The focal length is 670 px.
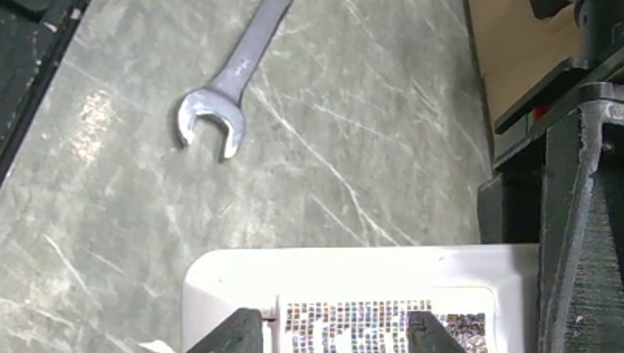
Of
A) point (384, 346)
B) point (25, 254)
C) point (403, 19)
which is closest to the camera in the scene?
point (384, 346)

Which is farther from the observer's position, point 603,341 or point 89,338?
point 89,338

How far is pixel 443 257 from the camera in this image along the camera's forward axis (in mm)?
169

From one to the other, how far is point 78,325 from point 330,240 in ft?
0.615

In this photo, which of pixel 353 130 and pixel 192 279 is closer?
pixel 192 279

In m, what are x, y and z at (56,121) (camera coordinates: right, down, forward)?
(-0.149, -0.031, 0.409)

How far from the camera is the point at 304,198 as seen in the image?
491mm

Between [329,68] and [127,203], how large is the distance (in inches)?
7.95

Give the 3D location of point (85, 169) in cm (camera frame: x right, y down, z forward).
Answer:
(-13.3, -0.3, 41.0)

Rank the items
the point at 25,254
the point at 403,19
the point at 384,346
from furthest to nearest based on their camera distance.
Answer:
the point at 403,19 → the point at 25,254 → the point at 384,346

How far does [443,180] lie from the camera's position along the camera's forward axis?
0.578m

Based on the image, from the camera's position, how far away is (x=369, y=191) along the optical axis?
52.7 cm

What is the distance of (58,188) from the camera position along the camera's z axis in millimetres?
398

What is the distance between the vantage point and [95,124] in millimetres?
422

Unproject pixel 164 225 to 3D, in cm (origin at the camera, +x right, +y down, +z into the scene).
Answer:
(-9.1, 3.1, 42.7)

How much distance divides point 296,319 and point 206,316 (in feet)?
0.071

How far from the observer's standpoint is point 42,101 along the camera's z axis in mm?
409

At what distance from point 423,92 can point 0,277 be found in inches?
14.57

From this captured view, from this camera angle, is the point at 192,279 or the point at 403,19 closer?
the point at 192,279

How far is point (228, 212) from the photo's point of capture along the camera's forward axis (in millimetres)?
453

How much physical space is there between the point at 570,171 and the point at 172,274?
30.6 cm

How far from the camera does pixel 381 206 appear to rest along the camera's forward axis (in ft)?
1.737

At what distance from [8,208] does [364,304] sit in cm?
28.5
